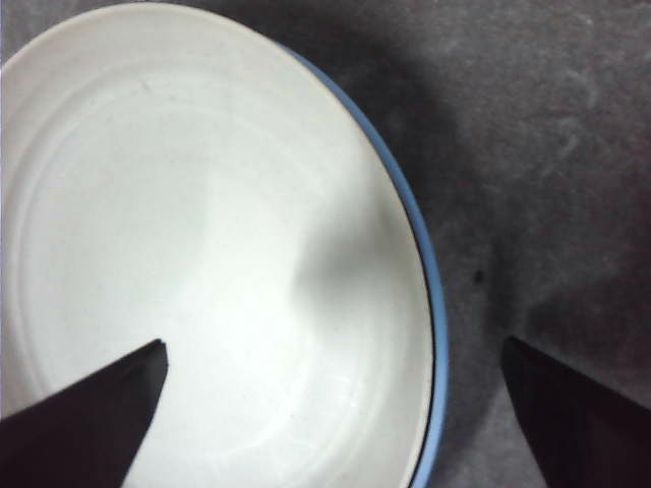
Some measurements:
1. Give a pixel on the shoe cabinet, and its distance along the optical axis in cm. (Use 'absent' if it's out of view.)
absent
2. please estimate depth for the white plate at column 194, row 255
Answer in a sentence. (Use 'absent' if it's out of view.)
The camera depth at the white plate at column 194, row 255 is 17.2 centimetres.
